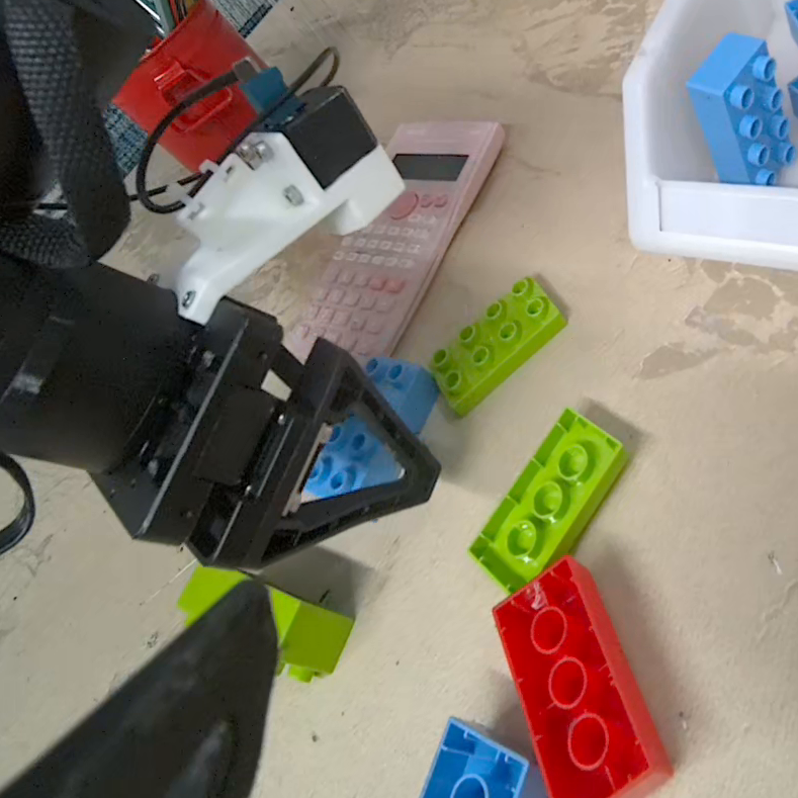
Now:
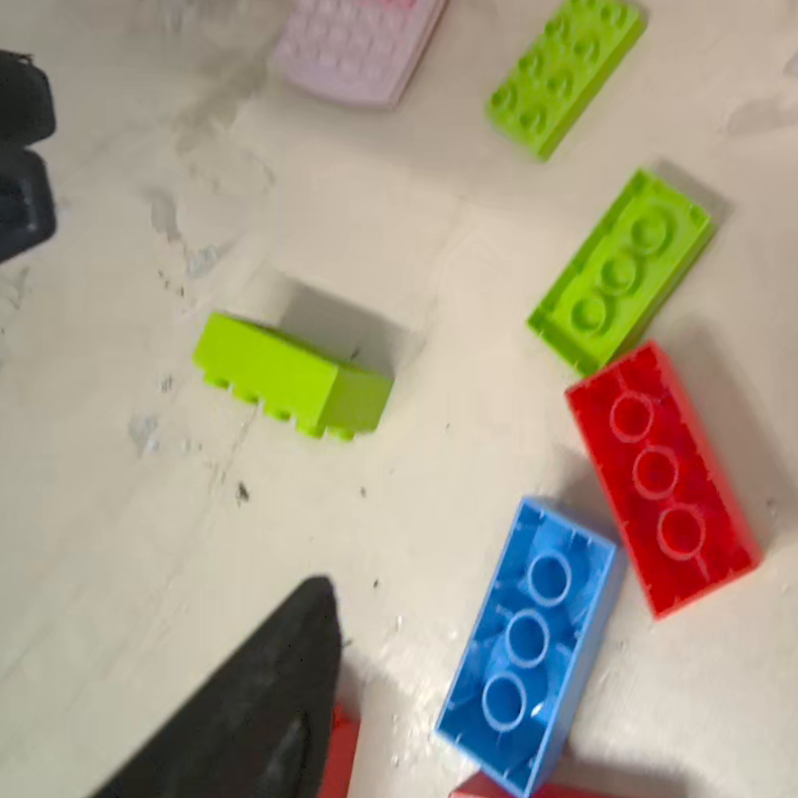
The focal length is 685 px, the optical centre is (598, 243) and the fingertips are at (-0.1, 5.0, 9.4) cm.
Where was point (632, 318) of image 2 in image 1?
[558, 539]
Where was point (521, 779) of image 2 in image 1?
out of view
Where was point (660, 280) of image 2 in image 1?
[582, 503]
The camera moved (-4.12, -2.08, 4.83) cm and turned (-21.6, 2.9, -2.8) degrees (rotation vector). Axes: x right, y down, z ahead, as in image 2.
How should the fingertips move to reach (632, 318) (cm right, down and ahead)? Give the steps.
Match in image 1: (558, 539)
Lens distortion: small
Without the rotation = (558, 539) rotated by (21.6, -2.9, 2.8) degrees = (520, 262)
Disparity in x = 520 − 632 = -112 px
Pixels from centre = 520 − 598 = -78 px
Depth = (focal length × move right − pixels from centre × move ahead) ÷ disparity = (685 × (-4.12) − (-78) × 4.83) ÷ (-112) = (-2822.2 − (-376.74)) ÷ (-112) = -2445.46 ÷ (-112) = 21.8 cm
Right of the camera ≈ 1.1 cm
Down from the camera ≈ 2.2 cm
From the fingertips = (right, down, depth) − fingertips = (1.1, 2.2, 21.8) − (-0.1, 5.0, 9.4) = (1.2, -2.8, 12.4) cm
Would the fingertips close on that exact spot? no
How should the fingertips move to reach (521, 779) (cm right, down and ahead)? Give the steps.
Match in image 1: out of view, so can't triangulate
Depth ≈ 18.1 cm
Right of the camera ≈ -2.0 cm
Down from the camera ≈ 13.3 cm
From the fingertips = (right, down, depth) − fingertips = (-2.0, 13.3, 18.1) − (-0.1, 5.0, 9.4) = (-1.9, 8.3, 8.7) cm
Would the fingertips close on that exact spot? no
